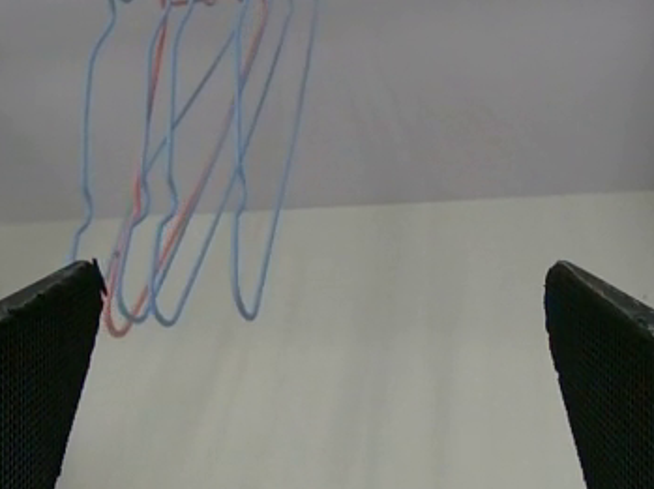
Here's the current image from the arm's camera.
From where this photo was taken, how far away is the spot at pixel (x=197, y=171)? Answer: 0.976 meters
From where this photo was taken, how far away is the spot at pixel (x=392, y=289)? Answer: 0.833 meters
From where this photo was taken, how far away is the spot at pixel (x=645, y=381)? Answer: 0.103 meters
